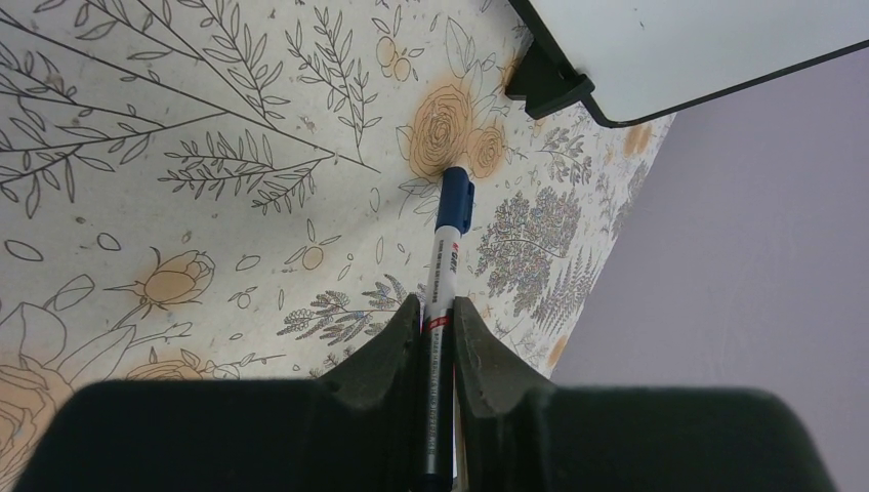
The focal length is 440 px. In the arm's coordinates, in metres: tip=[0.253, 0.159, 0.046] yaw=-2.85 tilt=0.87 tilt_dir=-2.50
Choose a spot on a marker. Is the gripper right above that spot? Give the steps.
Marker: at (432, 450)
Where the gripper would land: (347, 251)
Error right in the image ~ -0.041 m, after correcting for the viewing angle (in raw pixels, the point is right of the landing spot)
Error up in the image ~ 0.005 m, after correcting for the viewing angle (in raw pixels, the point is below the landing spot)
Image right, in the arm's axes = (cos(yaw), sin(yaw)) = (cos(-2.85), sin(-2.85)) = (-0.958, -0.287)
Image up, in the arm's axes = (-sin(yaw), cos(yaw)) = (0.287, -0.958)
Move = error right * image right + error up * image up = -0.041 * (-0.958, -0.287) + 0.005 * (0.287, -0.958) = (0.041, 0.007) m
New position = tip + move = (0.253, 0.159) + (0.041, 0.007) = (0.294, 0.166) m
Length of the move = sqrt(0.041**2 + 0.007**2) = 0.042 m
Lined up (within 0.02 m)? 0.042 >= 0.02, so no
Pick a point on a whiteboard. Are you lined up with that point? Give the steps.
Whiteboard: at (662, 51)
Where the gripper would land: (347, 251)
Error right in the image ~ 0.130 m
Error up in the image ~ 0.062 m
Image right, in the arm's axes = (cos(yaw), sin(yaw)) = (cos(-2.85), sin(-2.85)) = (-0.958, -0.287)
Image up, in the arm's axes = (-sin(yaw), cos(yaw)) = (0.287, -0.958)
Move = error right * image right + error up * image up = 0.130 * (-0.958, -0.287) + 0.062 * (0.287, -0.958) = (-0.107, -0.097) m
New position = tip + move = (0.253, 0.159) + (-0.107, -0.097) = (0.146, 0.062) m
Length of the move = sqrt((-0.107)**2 + (-0.097)**2) = 0.144 m
Lined up (within 0.02 m)? 0.144 >= 0.02, so no
